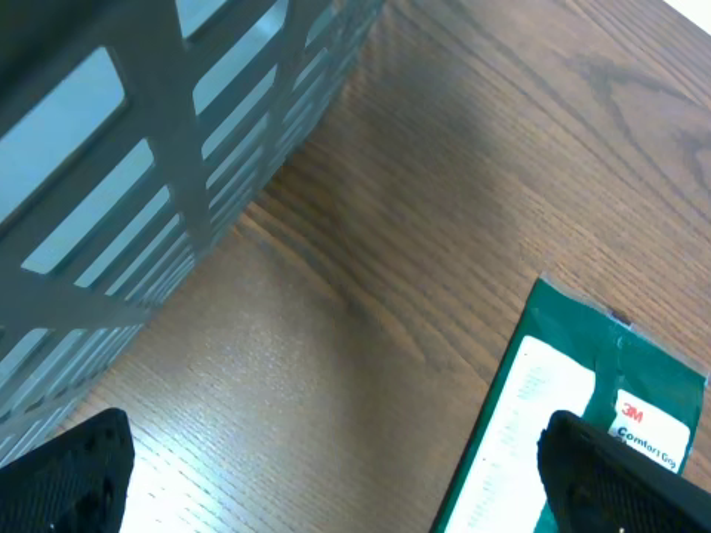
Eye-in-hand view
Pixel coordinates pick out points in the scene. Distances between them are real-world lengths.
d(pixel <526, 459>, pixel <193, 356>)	205 mm.
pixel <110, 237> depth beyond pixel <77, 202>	20 mm.
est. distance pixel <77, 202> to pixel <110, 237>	21 mm.
